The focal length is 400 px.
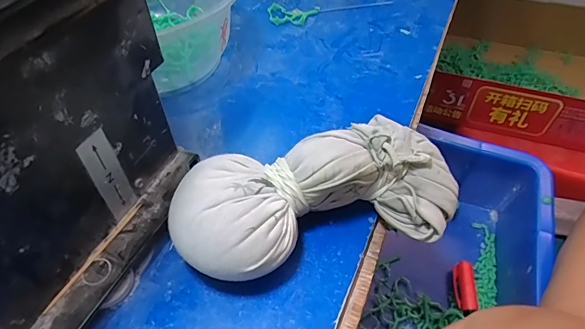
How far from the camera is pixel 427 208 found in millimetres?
196

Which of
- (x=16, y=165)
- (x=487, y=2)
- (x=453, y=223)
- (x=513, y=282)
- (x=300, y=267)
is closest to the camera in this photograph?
(x=16, y=165)

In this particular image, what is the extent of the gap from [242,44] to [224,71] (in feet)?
0.12

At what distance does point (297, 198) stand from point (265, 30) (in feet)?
0.62

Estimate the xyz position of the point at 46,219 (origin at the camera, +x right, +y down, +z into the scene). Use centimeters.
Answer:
(-9.5, 2.1, 15.4)

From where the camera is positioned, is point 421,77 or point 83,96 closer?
point 83,96

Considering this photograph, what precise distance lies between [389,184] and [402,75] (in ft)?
0.39

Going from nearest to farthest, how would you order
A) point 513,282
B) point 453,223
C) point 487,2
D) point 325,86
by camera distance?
point 325,86, point 513,282, point 453,223, point 487,2

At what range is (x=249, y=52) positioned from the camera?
308 millimetres

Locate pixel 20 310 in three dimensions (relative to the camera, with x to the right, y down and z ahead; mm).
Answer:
(-106, 57, 156)

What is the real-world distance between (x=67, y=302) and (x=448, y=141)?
292mm

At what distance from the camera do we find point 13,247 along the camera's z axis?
143mm

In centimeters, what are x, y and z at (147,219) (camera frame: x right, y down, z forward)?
(-7.1, 2.7, 19.5)

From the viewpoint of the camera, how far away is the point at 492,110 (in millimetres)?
608

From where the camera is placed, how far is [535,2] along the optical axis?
2.407ft

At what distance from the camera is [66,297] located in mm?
171

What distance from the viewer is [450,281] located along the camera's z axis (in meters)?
0.34

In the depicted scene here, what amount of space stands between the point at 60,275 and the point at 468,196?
1.096 feet

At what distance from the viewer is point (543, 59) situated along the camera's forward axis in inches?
29.91

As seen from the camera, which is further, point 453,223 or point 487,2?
point 487,2

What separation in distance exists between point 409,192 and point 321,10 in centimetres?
21.0

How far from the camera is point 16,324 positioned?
0.510 feet
